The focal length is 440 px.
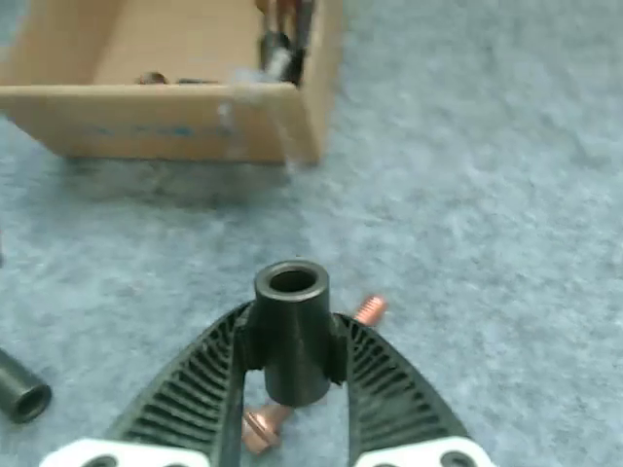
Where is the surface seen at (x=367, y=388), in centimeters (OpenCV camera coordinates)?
(0.9, 3.2, 9.2)

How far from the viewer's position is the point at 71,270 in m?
0.216

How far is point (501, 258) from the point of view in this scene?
178mm

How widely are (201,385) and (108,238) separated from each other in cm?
15.6

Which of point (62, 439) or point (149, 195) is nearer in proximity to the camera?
point (62, 439)

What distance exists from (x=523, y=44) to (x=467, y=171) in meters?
0.078

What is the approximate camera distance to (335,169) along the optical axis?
210 mm

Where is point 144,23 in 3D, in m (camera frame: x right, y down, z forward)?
(-0.112, -0.132, 0.277)

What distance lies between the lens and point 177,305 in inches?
7.77

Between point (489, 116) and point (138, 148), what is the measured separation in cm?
17.2

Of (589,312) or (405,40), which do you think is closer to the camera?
(589,312)

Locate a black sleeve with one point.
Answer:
(292, 292)

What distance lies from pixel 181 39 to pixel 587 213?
0.237 m

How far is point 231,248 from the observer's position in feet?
0.669

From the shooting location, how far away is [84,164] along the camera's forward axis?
243 millimetres

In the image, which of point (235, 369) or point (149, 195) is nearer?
point (235, 369)

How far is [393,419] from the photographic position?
8.3 centimetres

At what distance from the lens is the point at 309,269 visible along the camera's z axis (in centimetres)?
11.0
